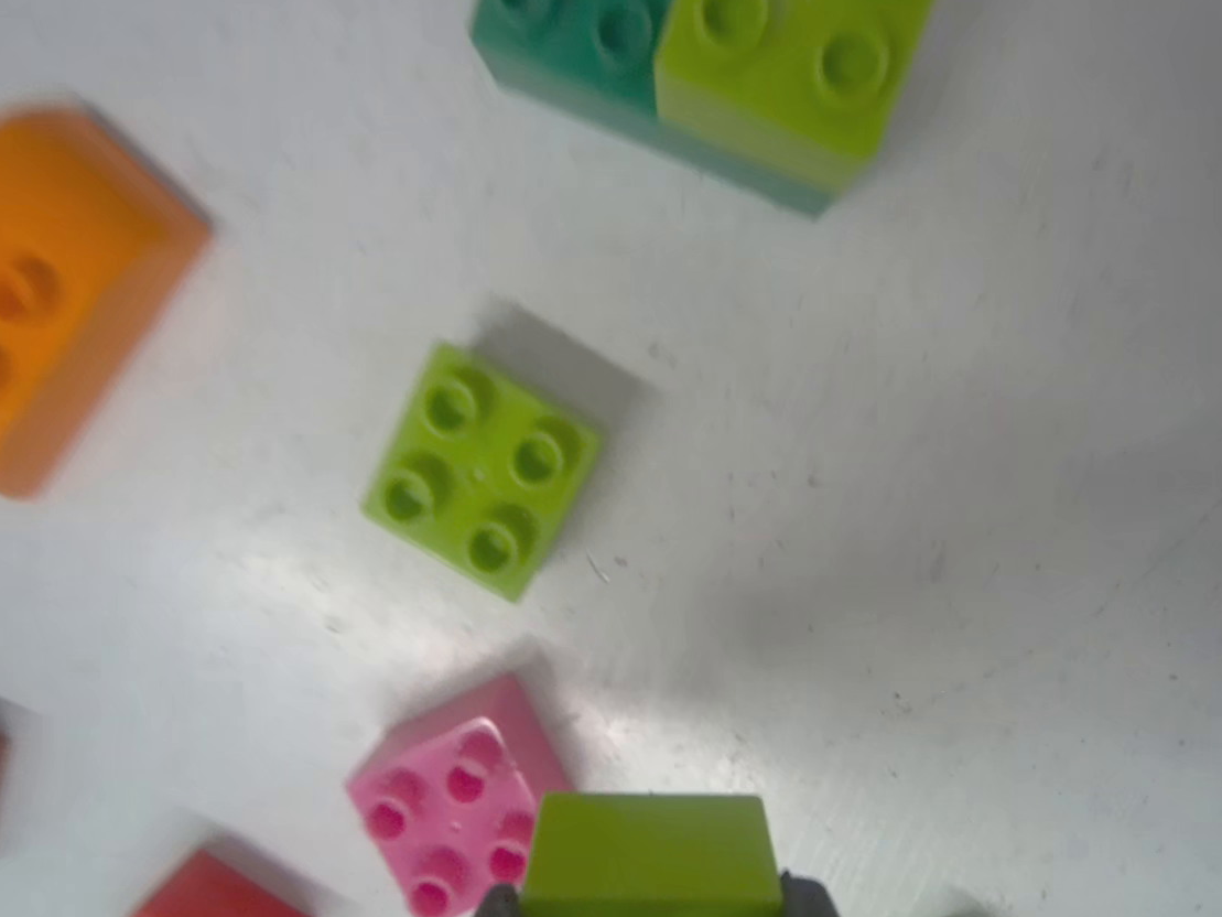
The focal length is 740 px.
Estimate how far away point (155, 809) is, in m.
0.157
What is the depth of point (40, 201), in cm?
12.3
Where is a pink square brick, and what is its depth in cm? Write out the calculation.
Location: (452, 805)
Opposite edges: (376, 846), (555, 758)
Apparent size = sqrt((555 - 376)**2 + (846 - 758)**2) = 199 px
True size ~ 3.5 cm
Distance from the camera = focal length * true size / apparent size = 740 * 3.5 / 199 = 13.0 cm
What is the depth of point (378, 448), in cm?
14.3
